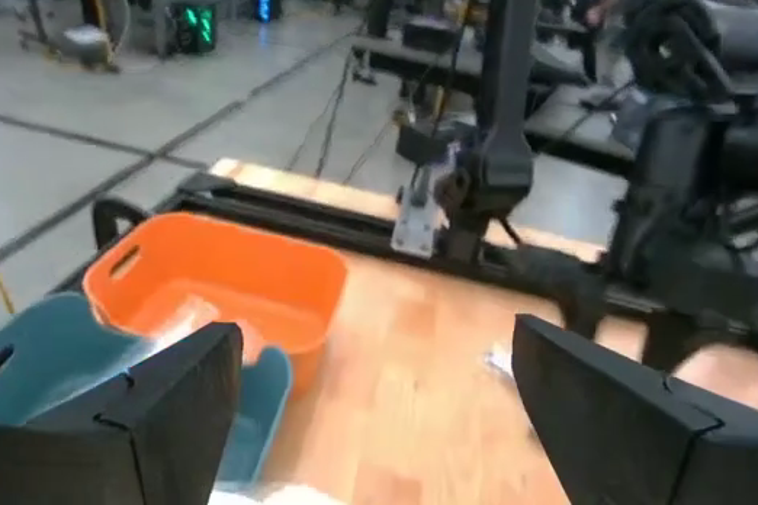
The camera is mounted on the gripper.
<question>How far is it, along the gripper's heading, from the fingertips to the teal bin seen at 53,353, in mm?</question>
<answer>209 mm</answer>
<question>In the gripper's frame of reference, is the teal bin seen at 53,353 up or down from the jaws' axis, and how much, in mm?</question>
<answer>140 mm down</answer>
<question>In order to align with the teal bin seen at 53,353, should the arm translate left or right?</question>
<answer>left</answer>
